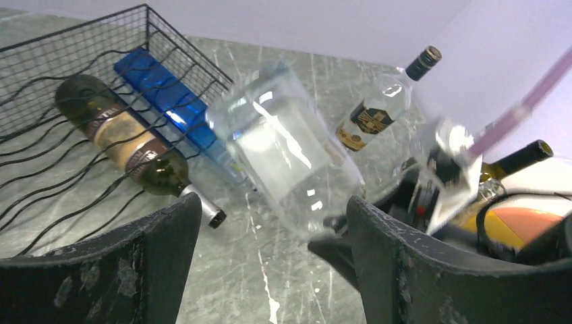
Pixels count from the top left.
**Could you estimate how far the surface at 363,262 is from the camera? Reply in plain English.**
The camera is 11.7 cm from the surface at 363,262.

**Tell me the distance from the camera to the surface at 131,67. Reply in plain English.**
Close to 46.2 cm.

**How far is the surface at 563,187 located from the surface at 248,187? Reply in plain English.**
Around 53.2 cm.

